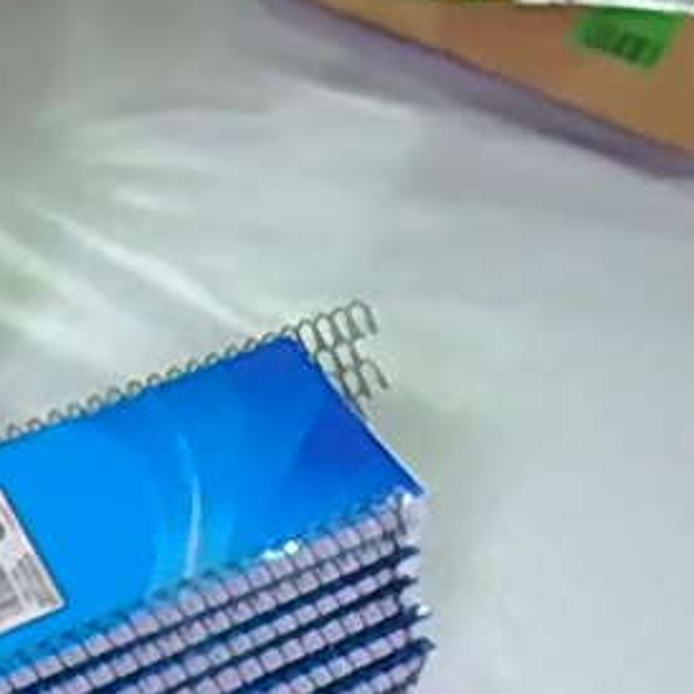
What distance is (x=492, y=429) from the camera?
542mm

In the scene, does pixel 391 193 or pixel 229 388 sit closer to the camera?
pixel 229 388

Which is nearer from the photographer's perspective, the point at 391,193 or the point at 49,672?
the point at 49,672

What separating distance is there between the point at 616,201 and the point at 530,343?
0.338 ft

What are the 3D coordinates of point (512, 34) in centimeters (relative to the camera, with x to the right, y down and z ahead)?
(7.8, -14.7, 70.2)

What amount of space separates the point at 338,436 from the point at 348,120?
1.063 ft

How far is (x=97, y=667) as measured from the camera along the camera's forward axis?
0.37 m

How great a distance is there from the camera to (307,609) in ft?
1.32

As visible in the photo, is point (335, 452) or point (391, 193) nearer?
point (335, 452)

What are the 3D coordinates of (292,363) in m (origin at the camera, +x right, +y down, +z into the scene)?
(-0.016, 0.005, 0.443)

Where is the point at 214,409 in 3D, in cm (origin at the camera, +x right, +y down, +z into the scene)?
(-3.8, 1.8, 43.3)

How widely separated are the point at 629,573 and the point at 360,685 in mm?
117

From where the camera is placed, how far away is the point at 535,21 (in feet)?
2.28

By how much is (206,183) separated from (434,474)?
0.22 metres

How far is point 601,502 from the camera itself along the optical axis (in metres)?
0.53

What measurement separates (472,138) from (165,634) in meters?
0.38

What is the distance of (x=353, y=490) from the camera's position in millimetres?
401

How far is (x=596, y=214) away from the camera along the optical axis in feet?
2.12

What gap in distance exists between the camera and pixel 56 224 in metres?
0.68

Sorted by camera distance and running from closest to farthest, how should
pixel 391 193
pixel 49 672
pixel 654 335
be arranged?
1. pixel 49 672
2. pixel 654 335
3. pixel 391 193

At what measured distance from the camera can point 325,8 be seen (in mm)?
770

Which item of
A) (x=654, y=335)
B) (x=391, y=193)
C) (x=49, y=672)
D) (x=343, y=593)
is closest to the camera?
(x=49, y=672)

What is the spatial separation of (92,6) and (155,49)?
60 mm
